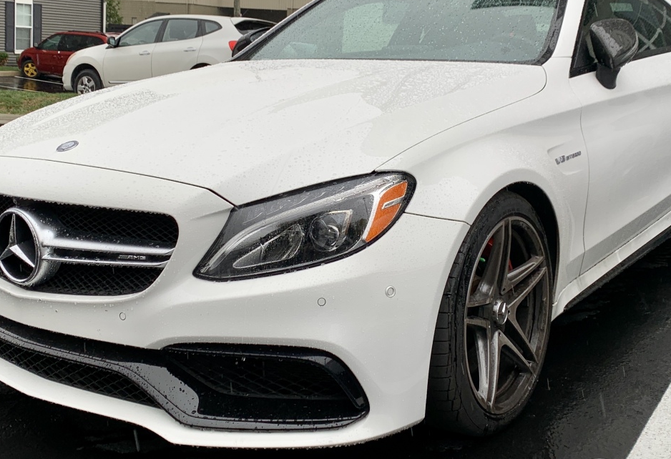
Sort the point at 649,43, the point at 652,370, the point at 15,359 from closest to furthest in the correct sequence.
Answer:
the point at 15,359
the point at 652,370
the point at 649,43

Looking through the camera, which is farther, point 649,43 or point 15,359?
point 649,43

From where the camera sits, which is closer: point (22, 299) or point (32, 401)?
point (22, 299)

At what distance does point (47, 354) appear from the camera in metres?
2.41

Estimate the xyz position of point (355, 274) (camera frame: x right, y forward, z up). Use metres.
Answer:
(0.05, 2.19, -0.11)

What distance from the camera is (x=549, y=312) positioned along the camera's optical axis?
9.78 feet

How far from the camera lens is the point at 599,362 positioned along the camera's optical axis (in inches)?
134

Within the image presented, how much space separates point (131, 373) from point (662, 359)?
7.15ft

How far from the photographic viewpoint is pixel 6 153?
271 centimetres

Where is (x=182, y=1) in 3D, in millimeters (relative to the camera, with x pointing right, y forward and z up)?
(-10669, 59890, 15892)

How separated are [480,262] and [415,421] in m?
0.56

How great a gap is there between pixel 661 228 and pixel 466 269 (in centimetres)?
205

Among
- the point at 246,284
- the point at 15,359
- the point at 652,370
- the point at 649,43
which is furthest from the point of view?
the point at 649,43

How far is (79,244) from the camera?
2.37 m

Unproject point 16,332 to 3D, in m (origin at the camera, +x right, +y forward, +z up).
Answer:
(-0.92, 2.51, -0.30)

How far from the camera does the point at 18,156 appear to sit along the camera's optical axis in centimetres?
264

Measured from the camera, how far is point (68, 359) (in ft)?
7.79

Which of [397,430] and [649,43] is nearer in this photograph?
[397,430]

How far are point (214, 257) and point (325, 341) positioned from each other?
0.36 m

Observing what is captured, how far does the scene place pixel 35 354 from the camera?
2.56 m

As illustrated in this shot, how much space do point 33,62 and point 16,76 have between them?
44.5 inches

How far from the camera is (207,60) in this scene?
14.3 m

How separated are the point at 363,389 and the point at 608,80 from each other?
1.84 meters
